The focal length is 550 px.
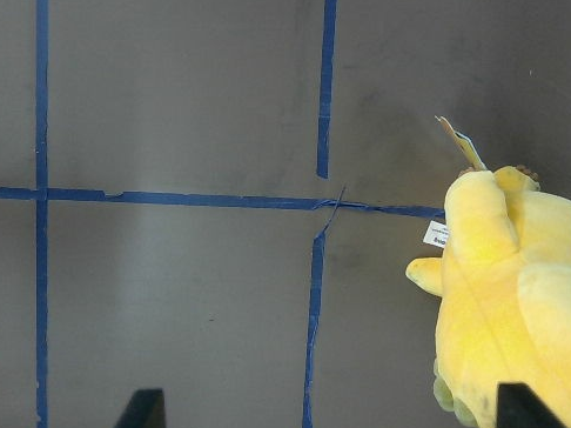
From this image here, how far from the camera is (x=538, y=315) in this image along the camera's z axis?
0.29m

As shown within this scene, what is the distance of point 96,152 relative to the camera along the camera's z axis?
0.47m

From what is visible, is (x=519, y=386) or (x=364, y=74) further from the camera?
(x=364, y=74)

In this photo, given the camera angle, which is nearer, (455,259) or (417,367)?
(455,259)

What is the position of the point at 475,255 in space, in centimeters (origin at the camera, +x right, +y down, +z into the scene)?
(11.8, 2.6, 34.1)

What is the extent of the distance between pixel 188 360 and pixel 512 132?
0.35 meters

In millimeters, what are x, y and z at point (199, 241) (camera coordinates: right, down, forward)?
(-76, 24, 478)

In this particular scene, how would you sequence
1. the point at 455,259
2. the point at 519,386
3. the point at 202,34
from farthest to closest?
the point at 202,34 → the point at 455,259 → the point at 519,386

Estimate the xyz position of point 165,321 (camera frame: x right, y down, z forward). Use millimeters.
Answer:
(-107, 95, 486)

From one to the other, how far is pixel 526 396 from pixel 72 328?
1.424 ft

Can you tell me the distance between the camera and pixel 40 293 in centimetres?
48.3

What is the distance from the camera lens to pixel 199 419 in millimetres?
497

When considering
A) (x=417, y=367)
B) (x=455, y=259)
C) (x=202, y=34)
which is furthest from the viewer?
(x=417, y=367)

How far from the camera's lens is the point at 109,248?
0.48 metres

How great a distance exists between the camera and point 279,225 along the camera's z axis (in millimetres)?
477

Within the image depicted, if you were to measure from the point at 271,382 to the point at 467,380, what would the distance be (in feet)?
0.72

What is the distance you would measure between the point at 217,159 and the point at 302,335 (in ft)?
0.57

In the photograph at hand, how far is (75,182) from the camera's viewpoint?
1.548ft

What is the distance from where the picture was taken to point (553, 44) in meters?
0.46

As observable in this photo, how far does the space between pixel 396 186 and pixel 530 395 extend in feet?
1.14

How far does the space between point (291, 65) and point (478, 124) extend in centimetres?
16.9

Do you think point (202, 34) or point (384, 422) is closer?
point (202, 34)

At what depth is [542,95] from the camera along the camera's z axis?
1.530 feet
